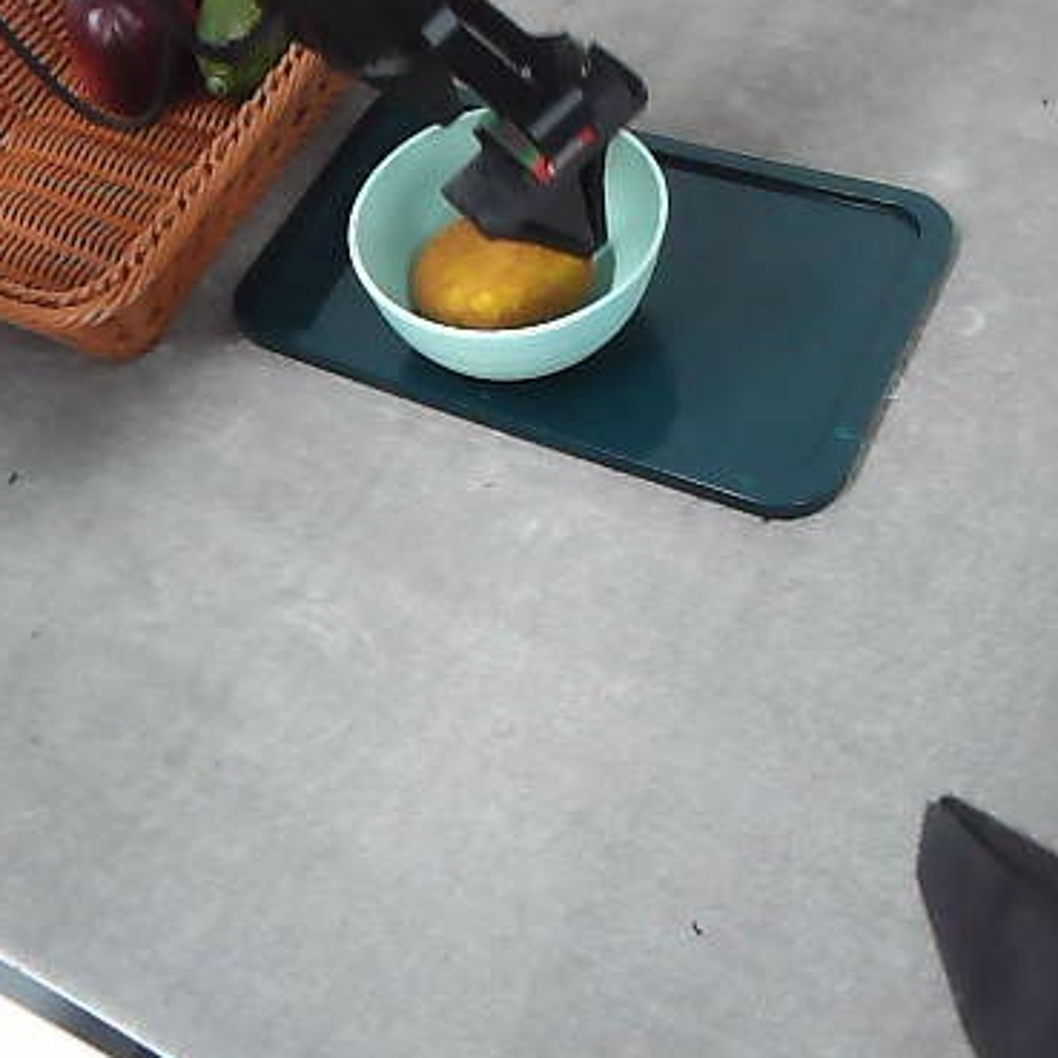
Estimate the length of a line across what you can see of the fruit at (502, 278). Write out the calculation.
Actual span ≈ 3.5 cm
Endpoints: (487, 328), (515, 241)
Span in the image = sqrt((515 - 487)^2 + (328 - 241)^2) = 91 px
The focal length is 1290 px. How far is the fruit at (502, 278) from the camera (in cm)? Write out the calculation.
Distance = focal length * actual span / span in the image = 1290 * 3.5 / 91 = 49.6 cm
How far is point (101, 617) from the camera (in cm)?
48.8
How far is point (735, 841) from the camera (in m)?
0.407
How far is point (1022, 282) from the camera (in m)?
0.502
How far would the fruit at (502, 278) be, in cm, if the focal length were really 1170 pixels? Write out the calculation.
Distance = focal length * actual span / span in the image = 1170 * 3.5 / 91 = 45.0 cm
